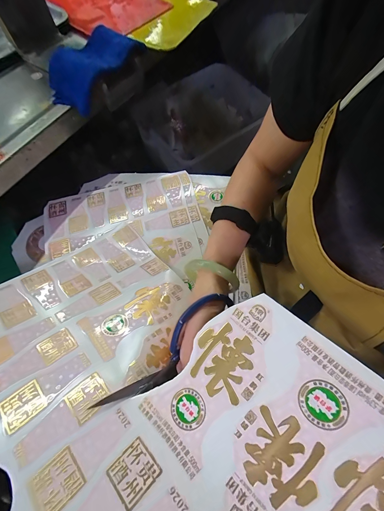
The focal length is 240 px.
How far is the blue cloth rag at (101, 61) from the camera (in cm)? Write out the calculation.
Opposite edges: (116, 31), (54, 104)
Actual size ≈ 17.3 cm
Size in the image = sqrt((116 - 54)^2 + (104 - 31)^2) = 96 px
Distance = focal length * actual size / size in the image = 240 * 17.3 / 96 = 43.2 cm
